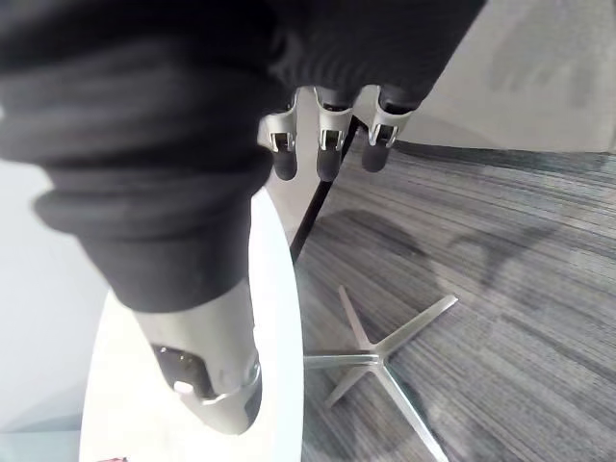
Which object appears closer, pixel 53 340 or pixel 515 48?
pixel 515 48

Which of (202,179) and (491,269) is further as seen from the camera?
(491,269)

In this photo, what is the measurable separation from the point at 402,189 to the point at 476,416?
0.559 meters

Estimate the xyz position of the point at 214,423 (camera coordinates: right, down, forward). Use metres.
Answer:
(-0.021, 0.045, 0.072)

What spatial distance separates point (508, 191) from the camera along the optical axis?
0.628m

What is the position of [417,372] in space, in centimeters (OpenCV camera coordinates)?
(27.6, 30.4, 67.4)

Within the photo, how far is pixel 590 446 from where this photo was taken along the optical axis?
0.437 meters

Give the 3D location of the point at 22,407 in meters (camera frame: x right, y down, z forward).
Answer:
(-0.755, 0.460, 0.789)

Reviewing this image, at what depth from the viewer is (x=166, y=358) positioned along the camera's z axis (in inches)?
2.43

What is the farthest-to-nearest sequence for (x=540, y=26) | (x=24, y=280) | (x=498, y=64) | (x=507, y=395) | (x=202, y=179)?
1. (x=24, y=280)
2. (x=507, y=395)
3. (x=498, y=64)
4. (x=540, y=26)
5. (x=202, y=179)

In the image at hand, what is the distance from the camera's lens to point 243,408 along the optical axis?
0.244ft

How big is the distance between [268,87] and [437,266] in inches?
29.18

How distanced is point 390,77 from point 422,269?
73.4 centimetres

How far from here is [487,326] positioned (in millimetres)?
593

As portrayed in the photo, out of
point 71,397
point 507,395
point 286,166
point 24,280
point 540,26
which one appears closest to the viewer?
point 286,166

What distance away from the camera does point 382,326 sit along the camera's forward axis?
2.515 ft

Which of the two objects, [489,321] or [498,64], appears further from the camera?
[489,321]

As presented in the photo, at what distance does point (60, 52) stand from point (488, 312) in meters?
0.723

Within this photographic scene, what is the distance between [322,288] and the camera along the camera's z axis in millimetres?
961

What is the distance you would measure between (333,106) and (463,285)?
25.62 inches

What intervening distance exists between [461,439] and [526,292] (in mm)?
318

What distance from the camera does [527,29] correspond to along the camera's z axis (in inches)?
10.00

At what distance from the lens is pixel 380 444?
2.273ft
